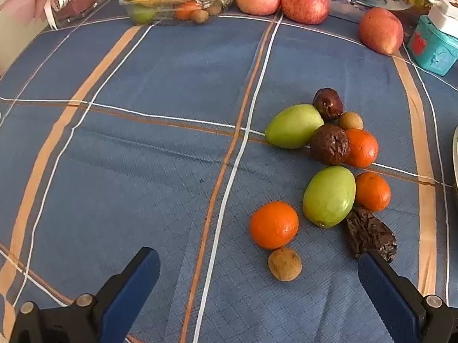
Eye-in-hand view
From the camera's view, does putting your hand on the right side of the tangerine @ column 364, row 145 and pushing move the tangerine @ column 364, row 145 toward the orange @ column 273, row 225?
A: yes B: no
A: yes

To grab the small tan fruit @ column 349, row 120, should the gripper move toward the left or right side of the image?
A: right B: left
A: right

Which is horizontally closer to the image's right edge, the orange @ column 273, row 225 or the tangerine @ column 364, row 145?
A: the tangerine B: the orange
A: the tangerine

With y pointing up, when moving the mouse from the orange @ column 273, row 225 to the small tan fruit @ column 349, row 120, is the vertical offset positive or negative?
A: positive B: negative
A: positive

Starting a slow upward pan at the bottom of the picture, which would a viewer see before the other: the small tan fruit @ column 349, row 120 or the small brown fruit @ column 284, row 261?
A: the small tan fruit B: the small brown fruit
B: the small brown fruit

